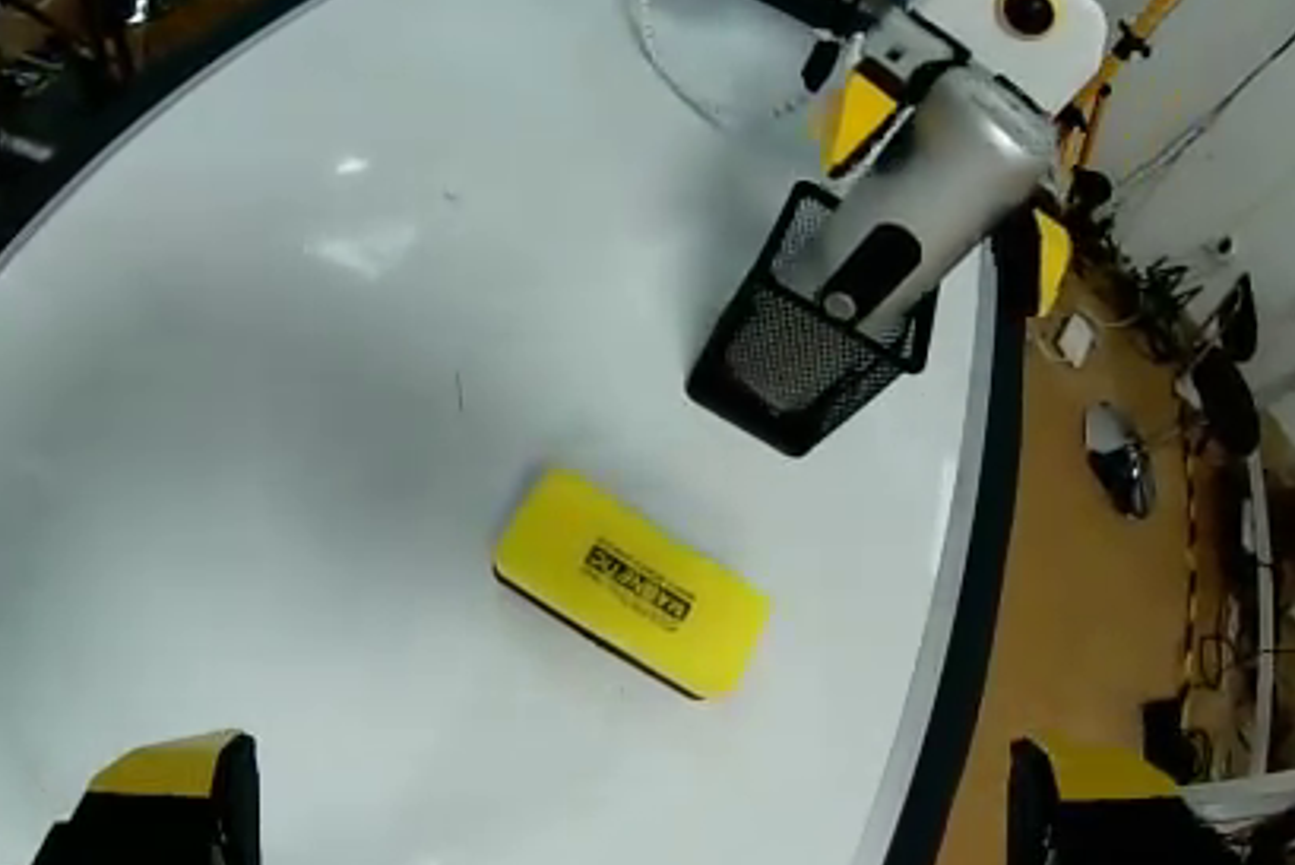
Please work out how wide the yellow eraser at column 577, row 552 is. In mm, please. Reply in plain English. To grasp the yellow eraser at column 577, row 552, the gripper must open about 48 mm.
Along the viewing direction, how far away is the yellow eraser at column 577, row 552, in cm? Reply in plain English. The range from the camera to the yellow eraser at column 577, row 552 is 25.8 cm.
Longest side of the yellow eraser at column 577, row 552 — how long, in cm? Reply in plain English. The estimate for the length of the yellow eraser at column 577, row 552 is 11.0 cm.
